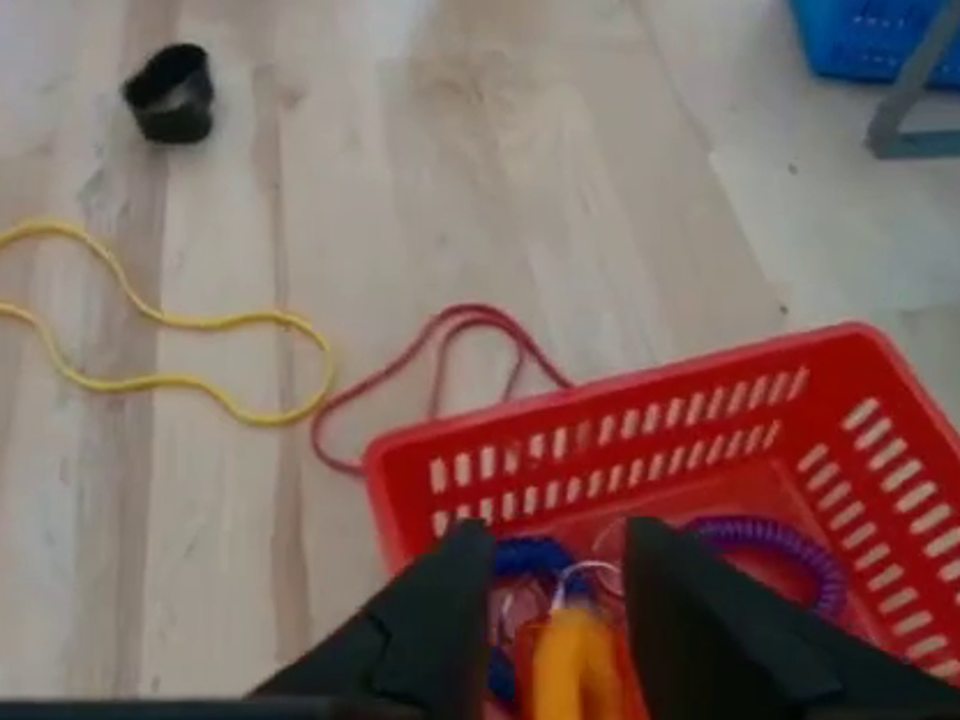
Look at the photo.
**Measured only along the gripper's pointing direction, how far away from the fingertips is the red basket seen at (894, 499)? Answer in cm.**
Close to 9.7cm.

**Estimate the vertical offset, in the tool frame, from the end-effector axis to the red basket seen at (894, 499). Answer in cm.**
Shift 4.1cm down.

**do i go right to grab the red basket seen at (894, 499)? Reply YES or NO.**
YES.

